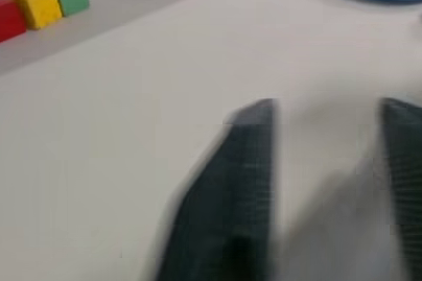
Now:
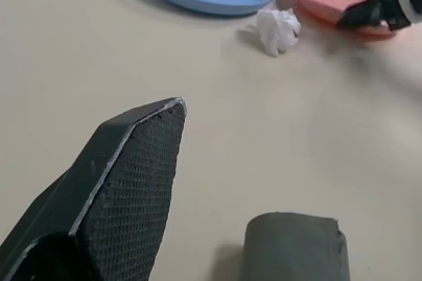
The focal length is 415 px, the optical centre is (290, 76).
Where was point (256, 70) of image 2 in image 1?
out of view
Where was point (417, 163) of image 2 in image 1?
out of view
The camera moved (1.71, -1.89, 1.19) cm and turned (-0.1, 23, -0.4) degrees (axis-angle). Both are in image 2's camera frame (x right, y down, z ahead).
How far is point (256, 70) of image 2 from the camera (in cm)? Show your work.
In image 1: out of view, so can't triangulate
Depth by eye ≈ 43.9 cm
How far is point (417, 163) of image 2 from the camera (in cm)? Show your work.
In image 1: out of view, so can't triangulate
Depth by eye ≈ 35.7 cm
